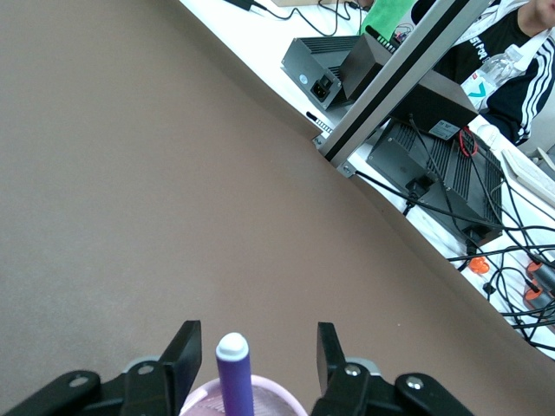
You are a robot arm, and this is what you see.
Give the distance from the end effector fingertips to the purple pen @ (231, 350).
(A) 111 millimetres (B) 40 millimetres (C) 185 millimetres (D) 67 millimetres
B
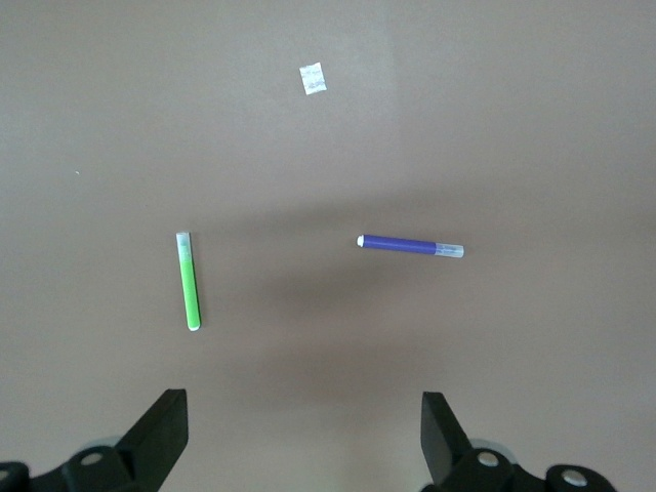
Give the distance from the end effector fingertips to the green pen @ (192, 310).
(A) 198 millimetres (B) 392 millimetres
B
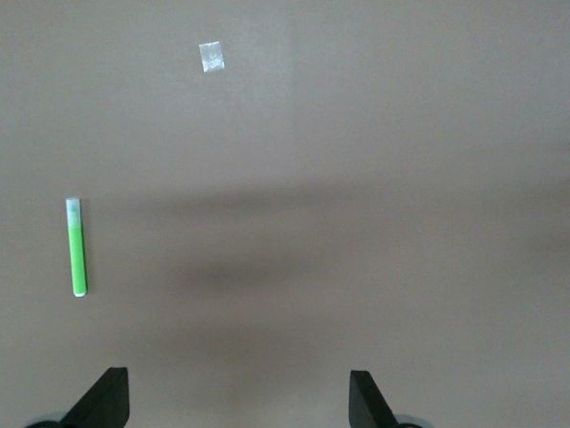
Give the distance from the end effector fingertips to the green pen @ (72, 203).
(A) 183 millimetres (B) 125 millimetres (C) 269 millimetres (D) 394 millimetres
D
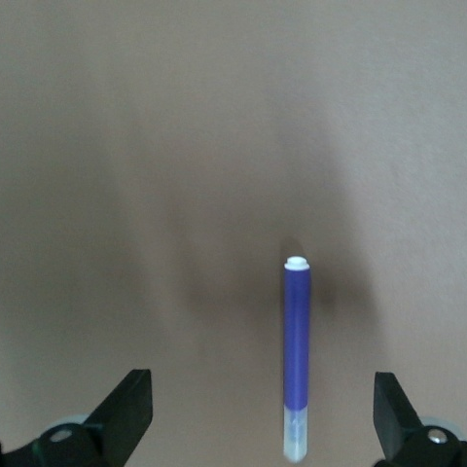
Give the distance from the end effector fingertips to the purple pen @ (297, 267).
(A) 79 millimetres (B) 37 millimetres (C) 172 millimetres
A
